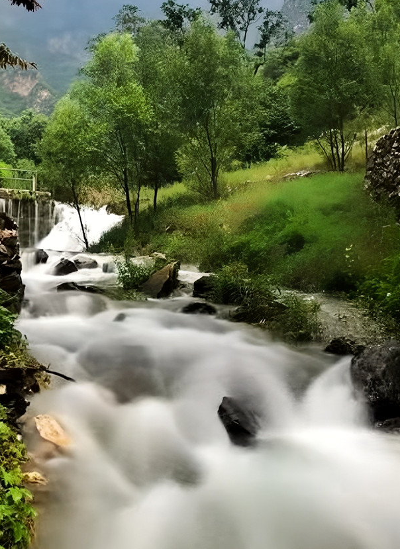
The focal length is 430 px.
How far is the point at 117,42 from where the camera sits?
14208 millimetres

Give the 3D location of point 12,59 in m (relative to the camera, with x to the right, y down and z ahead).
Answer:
(-1.84, -2.11, 4.09)

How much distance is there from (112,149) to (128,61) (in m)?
3.76

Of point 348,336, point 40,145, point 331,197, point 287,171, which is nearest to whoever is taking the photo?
point 348,336

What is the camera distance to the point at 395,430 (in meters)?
3.24

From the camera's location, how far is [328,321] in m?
5.10

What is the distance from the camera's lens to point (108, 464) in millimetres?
2779

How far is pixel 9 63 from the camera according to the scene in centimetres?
419

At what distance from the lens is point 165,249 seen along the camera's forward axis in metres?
8.97

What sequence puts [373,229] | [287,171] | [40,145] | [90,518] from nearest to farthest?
[90,518] < [373,229] < [287,171] < [40,145]

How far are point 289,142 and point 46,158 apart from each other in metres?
6.65

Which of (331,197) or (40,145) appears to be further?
(40,145)

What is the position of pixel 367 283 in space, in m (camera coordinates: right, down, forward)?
(2.06, 0.11, 5.35)

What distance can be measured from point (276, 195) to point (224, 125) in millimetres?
2501

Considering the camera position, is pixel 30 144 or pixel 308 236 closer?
pixel 308 236

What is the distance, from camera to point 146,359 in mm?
4204

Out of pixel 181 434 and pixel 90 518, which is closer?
pixel 90 518

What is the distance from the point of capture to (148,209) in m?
11.5

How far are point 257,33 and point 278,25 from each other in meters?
1.02

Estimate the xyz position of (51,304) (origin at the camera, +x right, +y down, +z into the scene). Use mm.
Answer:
(-1970, 394, 5746)

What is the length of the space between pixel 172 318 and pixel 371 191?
354 centimetres

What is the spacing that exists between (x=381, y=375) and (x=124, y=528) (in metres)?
2.20

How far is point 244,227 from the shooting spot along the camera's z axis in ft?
25.2
